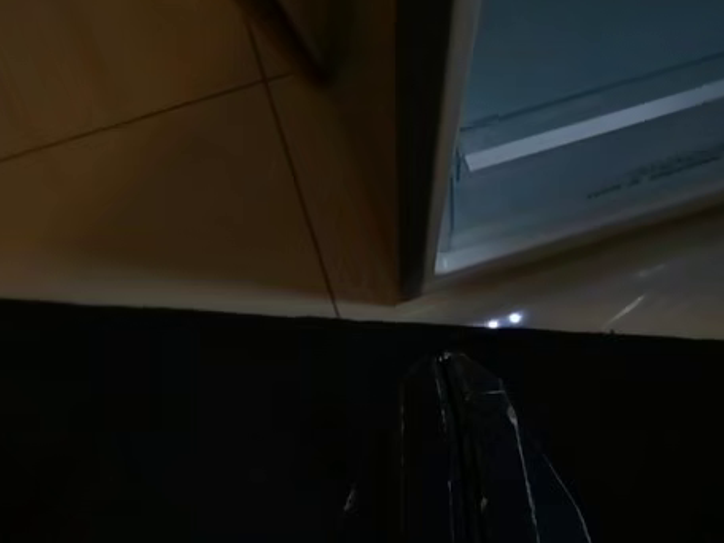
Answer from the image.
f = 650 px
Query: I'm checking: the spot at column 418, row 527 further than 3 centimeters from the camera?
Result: Yep
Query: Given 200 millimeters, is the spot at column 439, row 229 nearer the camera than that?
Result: Nope
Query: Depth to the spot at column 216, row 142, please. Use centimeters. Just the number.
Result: 80.8
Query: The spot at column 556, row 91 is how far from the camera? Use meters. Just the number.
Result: 0.439
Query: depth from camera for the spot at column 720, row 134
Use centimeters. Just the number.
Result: 53.2
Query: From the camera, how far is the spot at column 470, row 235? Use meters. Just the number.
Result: 0.603
